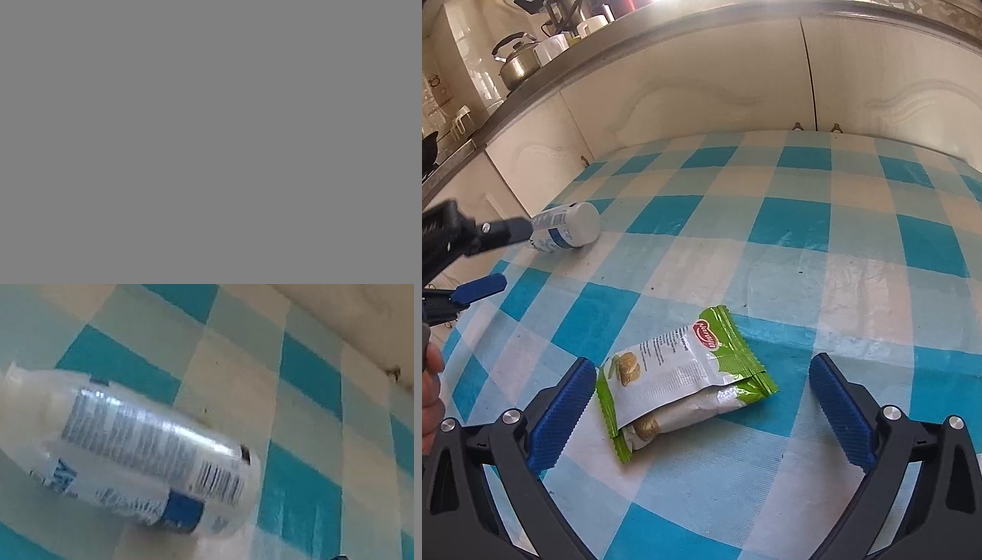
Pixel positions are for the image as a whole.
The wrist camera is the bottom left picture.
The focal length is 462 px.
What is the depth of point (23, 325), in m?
0.202
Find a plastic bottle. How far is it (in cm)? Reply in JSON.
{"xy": [128, 455], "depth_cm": 14.2}
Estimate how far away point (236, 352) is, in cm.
26.9
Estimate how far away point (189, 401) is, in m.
0.225
